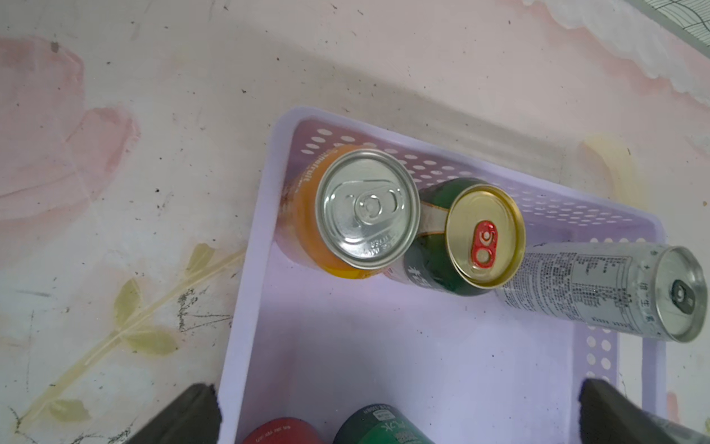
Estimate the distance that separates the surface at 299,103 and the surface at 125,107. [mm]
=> around 112mm
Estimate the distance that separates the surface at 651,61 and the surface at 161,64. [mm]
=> around 567mm
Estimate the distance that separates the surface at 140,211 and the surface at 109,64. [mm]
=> around 91mm
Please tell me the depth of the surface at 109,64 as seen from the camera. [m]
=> around 0.256m
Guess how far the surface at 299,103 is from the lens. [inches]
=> around 11.6in
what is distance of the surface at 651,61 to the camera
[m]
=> around 0.450m
